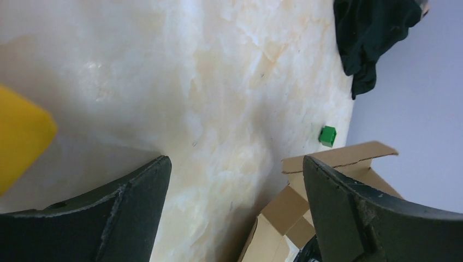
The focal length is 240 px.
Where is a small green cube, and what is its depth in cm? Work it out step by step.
Pixel: (327, 136)
Edges: (324, 145), (330, 126)
Size in pixels = sqrt((330 - 324)**2 + (145 - 126)**2) = 20 px
Real size ~ 3.7 cm
Depth = focal length * real size / size in pixels = 240 * 3.7 / 20 = 44.4 cm
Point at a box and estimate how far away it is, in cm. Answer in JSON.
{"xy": [283, 230], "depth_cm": 24.7}
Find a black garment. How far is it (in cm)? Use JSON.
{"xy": [397, 15], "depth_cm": 46.1}
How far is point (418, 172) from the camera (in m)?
0.71
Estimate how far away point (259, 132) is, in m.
0.25
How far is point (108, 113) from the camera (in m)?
0.12
